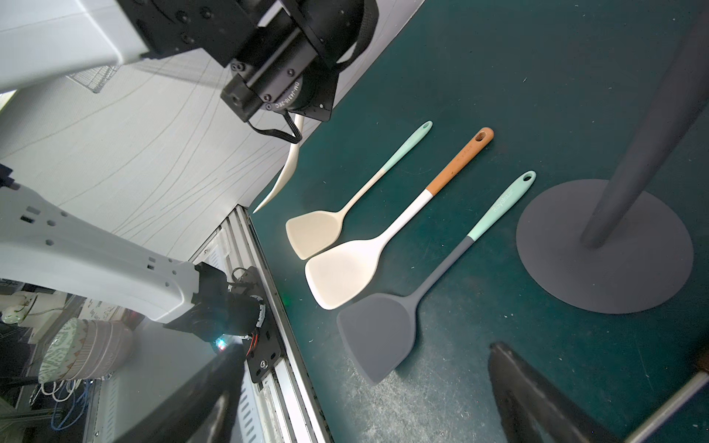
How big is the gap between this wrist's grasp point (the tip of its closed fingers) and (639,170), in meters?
0.211

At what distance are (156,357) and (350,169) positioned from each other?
59.1 cm

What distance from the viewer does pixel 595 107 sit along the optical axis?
328 millimetres

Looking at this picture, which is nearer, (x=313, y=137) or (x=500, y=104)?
(x=500, y=104)

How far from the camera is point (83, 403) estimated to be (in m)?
0.621

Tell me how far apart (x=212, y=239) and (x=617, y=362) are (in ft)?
2.493

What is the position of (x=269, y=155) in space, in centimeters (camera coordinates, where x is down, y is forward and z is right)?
(-14.6, 63.9, -23.9)

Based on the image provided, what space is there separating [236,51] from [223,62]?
0.042ft

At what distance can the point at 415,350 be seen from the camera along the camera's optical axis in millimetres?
313

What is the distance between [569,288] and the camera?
263mm

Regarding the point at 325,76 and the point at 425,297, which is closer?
the point at 325,76

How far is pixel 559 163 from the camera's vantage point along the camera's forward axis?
0.321 meters

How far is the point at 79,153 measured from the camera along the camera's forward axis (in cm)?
45.4

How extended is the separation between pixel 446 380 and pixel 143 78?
0.659 meters

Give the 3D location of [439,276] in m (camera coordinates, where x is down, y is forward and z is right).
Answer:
(0.075, 0.332, 0.102)

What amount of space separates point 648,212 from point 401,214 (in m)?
0.272

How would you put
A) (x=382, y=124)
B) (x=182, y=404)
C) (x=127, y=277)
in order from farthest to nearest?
(x=382, y=124), (x=127, y=277), (x=182, y=404)

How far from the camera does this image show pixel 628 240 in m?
0.255

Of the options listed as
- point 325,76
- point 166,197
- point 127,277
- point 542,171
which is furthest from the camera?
point 166,197

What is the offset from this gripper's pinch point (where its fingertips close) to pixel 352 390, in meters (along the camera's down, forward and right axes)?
(0.165, 0.235, -0.014)

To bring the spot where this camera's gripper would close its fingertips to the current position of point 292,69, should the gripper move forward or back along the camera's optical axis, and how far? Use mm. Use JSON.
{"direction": "forward", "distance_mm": 106}

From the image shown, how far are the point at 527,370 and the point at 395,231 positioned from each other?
0.316m

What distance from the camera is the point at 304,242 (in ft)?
1.423

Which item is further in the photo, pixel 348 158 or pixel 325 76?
pixel 348 158

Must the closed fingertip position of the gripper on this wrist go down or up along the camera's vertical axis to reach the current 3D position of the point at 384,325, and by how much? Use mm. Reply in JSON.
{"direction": "down", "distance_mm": 84}

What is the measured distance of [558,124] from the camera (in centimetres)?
34.3

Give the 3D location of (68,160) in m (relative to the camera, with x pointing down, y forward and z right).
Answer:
(-0.093, 0.452, -0.537)
